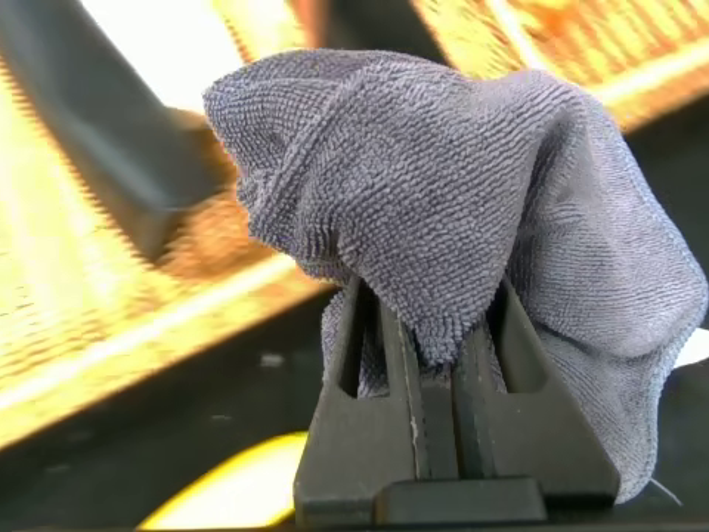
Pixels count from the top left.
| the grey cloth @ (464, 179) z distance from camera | 8.3 cm |
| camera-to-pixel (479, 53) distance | 26.7 cm |
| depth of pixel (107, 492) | 24.3 cm |
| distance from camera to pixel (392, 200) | 8.4 cm |
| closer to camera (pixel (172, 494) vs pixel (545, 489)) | pixel (545, 489) |
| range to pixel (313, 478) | 6.8 cm |
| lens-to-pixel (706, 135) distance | 28.6 cm |
